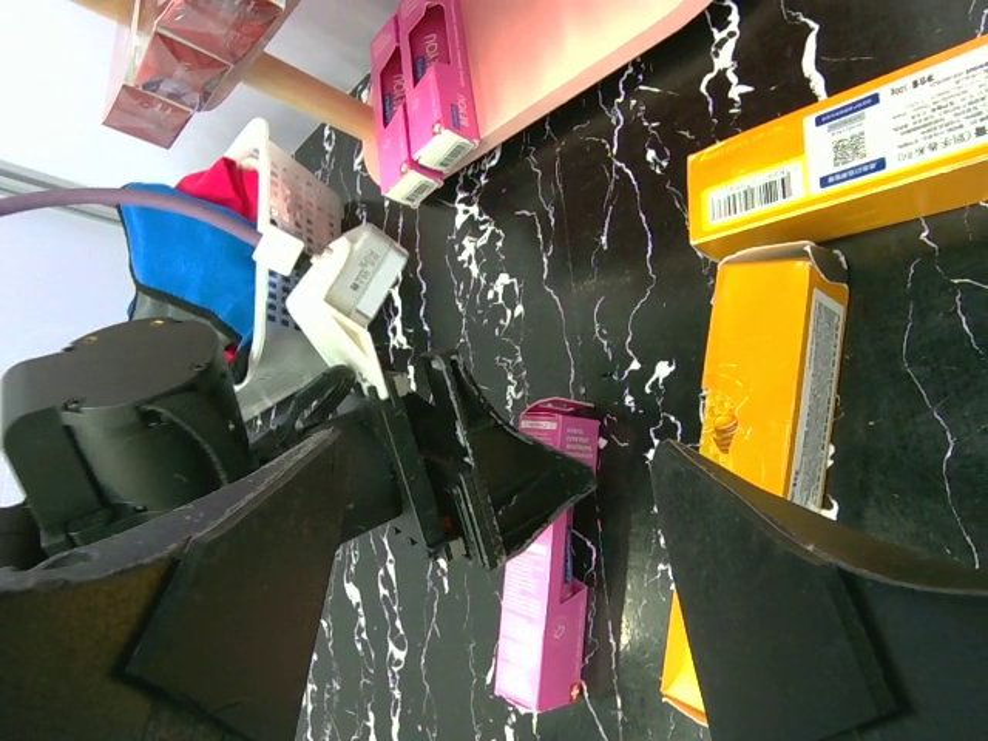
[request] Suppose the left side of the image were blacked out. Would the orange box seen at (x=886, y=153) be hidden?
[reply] no
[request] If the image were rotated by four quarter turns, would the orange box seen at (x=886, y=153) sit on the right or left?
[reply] right
